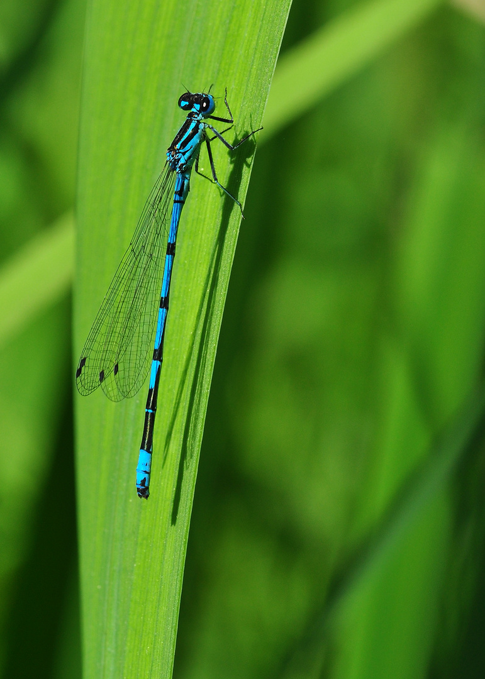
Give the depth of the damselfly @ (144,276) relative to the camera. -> 5.8 centimetres.
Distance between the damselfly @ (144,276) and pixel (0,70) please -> Roughly 3.1 centimetres.
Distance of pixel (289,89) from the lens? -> Its depth is about 6.0 centimetres.
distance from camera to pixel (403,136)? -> I'd say 7.6 centimetres.
